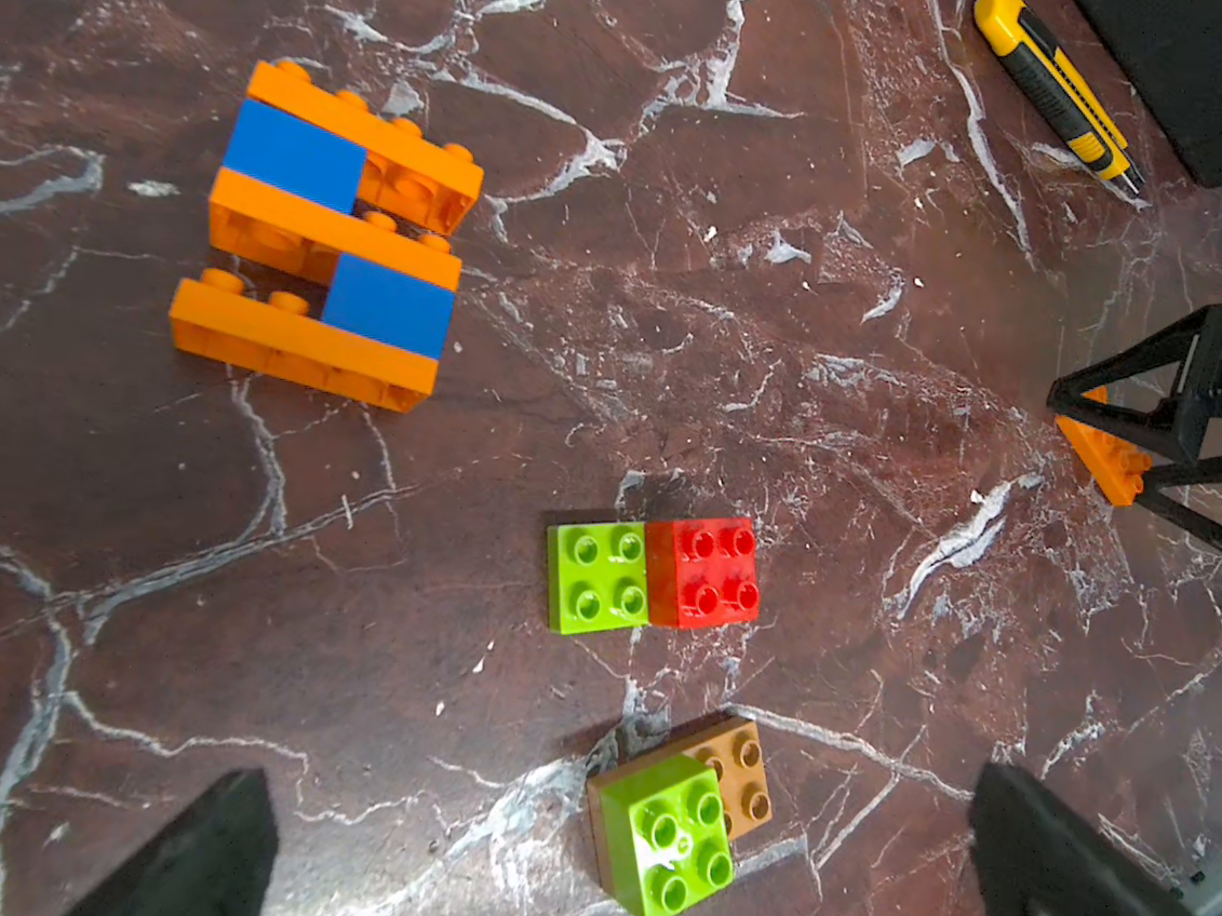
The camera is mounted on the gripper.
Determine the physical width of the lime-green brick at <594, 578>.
1.3 inches
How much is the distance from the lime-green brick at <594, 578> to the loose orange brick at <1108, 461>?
12.3 inches
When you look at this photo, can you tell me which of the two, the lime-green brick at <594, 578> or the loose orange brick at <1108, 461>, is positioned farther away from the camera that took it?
the loose orange brick
